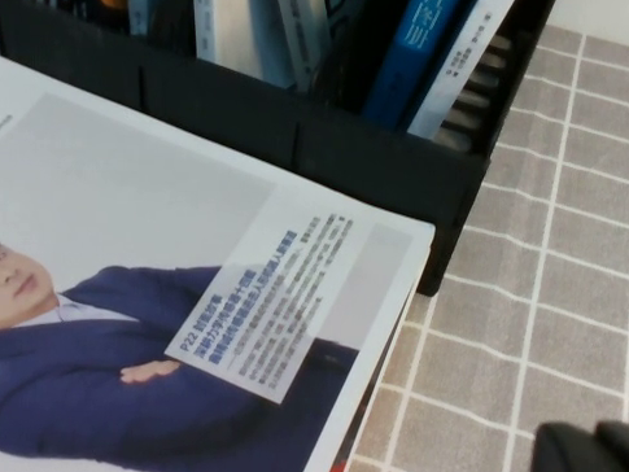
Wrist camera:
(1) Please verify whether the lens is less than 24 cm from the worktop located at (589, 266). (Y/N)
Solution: N.
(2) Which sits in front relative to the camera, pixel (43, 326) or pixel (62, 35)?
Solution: pixel (43, 326)
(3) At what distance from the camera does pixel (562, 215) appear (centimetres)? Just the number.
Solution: 45.6
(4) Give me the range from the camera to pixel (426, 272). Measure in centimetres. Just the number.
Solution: 39.3
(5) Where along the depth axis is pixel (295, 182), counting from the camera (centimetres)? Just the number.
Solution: 38.1
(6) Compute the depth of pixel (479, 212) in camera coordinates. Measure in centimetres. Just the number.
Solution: 44.9
